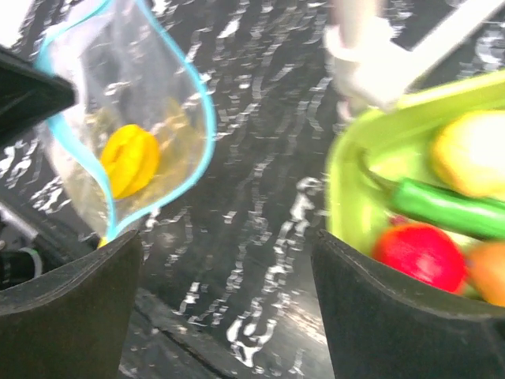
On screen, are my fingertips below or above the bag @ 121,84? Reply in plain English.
In the image, the fingertips are below the bag @ 121,84.
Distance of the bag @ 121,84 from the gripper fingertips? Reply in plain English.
The straight-line distance between the gripper tips and the bag is 40.2cm.
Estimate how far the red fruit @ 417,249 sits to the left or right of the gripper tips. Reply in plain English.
The off-center distance of the red fruit @ 417,249 from the gripper centerline is 15.4cm to the right.
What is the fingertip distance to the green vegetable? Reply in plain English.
The gap from the gripper tips to the green vegetable is around 26.5cm.
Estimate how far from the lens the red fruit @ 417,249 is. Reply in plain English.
By my estimate, the red fruit @ 417,249 is 27.5cm from the camera.
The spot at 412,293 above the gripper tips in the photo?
No.
